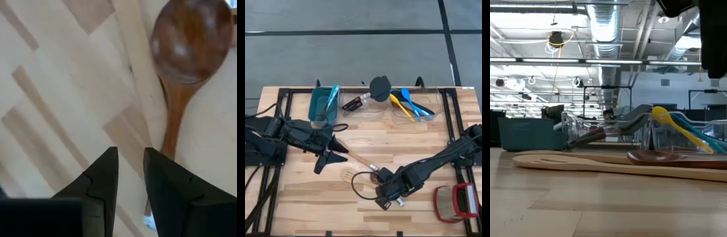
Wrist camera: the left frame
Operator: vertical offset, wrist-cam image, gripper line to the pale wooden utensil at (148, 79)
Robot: Up: 2.2 cm
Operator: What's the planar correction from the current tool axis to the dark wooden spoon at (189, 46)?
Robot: Right: 4.5 cm, up: 5.1 cm
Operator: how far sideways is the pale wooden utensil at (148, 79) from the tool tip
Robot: Right: 2.2 cm
